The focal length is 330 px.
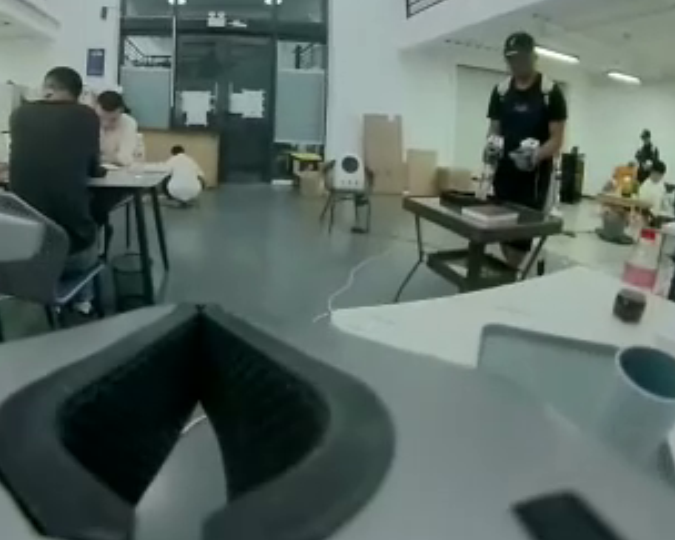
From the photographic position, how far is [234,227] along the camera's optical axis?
10.526ft

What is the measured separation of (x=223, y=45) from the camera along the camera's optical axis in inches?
167.23

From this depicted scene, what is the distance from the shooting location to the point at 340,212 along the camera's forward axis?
14.187 feet

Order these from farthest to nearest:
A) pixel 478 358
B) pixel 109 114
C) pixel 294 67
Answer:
pixel 294 67, pixel 109 114, pixel 478 358

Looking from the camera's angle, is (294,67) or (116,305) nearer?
(116,305)

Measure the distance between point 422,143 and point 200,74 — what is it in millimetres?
3966

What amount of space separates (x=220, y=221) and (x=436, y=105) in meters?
4.433

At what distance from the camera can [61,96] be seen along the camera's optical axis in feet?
3.002

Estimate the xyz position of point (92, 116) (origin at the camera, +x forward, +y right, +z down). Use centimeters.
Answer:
(100.6, -97.0, -58.1)

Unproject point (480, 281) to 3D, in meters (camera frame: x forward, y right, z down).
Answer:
(1.735, 0.680, 0.074)

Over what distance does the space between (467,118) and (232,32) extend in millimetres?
4458

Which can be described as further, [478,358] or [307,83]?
[307,83]

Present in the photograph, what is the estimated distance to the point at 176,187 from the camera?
3372 millimetres

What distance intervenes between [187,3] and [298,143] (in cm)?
301.5

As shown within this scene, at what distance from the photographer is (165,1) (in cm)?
357.9

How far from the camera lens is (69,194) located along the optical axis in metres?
0.963

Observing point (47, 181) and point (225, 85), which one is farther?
point (225, 85)

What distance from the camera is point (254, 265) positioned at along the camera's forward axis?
2504 mm

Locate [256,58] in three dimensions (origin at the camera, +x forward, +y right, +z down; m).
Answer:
(4.542, -1.092, -3.290)

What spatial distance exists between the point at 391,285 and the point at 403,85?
4233mm

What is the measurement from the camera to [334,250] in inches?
119.36

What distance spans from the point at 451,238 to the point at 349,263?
1.463 m

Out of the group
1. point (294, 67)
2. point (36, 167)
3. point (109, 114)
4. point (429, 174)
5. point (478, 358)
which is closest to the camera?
point (478, 358)
